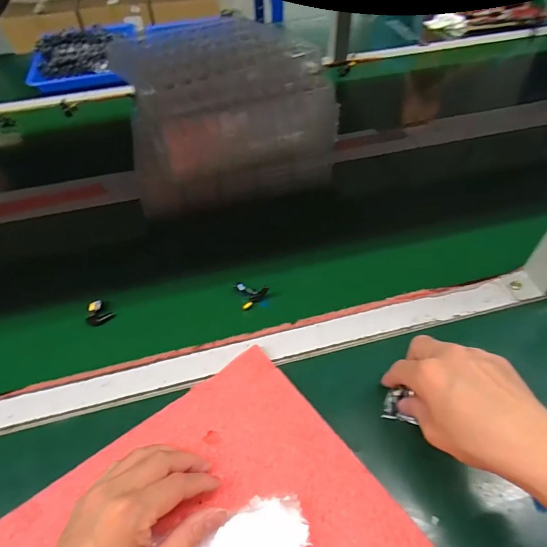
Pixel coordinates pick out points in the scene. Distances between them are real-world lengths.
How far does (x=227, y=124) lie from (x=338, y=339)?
309 millimetres

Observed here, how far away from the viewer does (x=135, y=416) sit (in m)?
0.412

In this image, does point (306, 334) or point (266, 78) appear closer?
point (306, 334)

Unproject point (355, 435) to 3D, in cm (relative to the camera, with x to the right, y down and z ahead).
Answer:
(9.0, 17.8, 43.4)

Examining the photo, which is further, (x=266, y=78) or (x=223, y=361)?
(x=266, y=78)

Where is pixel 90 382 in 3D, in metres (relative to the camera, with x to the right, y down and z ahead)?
(-0.201, 0.120, 0.433)

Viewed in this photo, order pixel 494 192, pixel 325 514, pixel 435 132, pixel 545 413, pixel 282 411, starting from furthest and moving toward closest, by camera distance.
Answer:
pixel 494 192 → pixel 435 132 → pixel 282 411 → pixel 325 514 → pixel 545 413

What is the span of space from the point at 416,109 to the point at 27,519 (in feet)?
4.898

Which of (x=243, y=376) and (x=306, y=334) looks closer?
(x=243, y=376)

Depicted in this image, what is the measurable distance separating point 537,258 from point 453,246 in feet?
0.317

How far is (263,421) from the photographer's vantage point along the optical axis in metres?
0.383

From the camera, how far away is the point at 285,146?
1.767ft

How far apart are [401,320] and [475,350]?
140 millimetres

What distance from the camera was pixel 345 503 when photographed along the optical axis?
0.339m

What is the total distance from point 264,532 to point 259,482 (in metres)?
0.047

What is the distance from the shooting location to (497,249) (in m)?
0.508

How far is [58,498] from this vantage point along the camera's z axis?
35.1 cm

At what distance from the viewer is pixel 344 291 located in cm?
54.5

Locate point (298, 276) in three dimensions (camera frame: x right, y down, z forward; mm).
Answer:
(35, 5, 545)

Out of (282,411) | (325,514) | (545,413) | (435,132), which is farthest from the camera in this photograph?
(435,132)

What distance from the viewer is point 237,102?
535 mm

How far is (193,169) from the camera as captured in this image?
1.761ft

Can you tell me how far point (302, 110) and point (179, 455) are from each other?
0.457m
